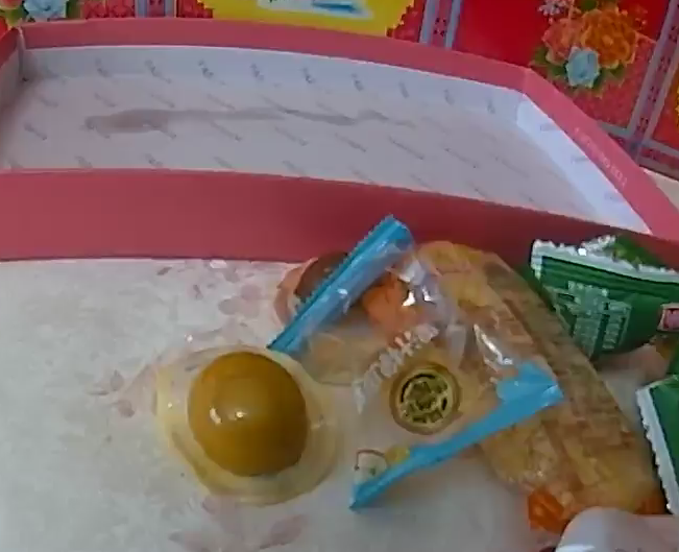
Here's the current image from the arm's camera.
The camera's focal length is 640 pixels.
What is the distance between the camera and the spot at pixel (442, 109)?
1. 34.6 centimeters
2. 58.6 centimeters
1. 34.6 centimeters

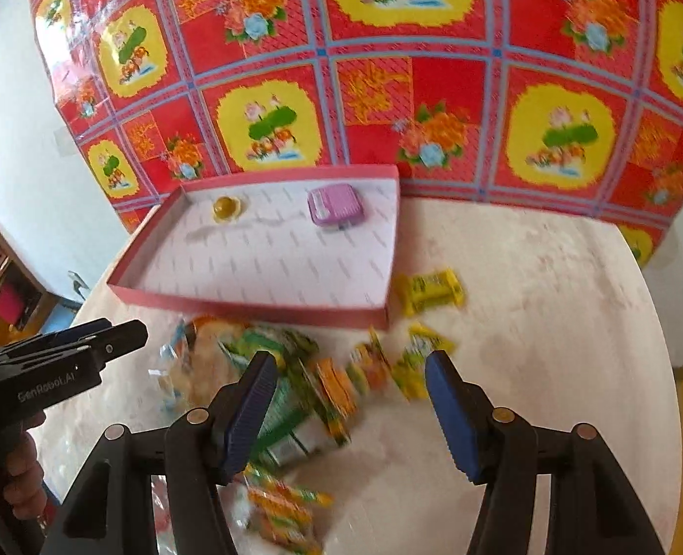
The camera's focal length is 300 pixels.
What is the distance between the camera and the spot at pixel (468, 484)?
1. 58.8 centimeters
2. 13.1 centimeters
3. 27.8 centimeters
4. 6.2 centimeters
2. 13.1 centimeters

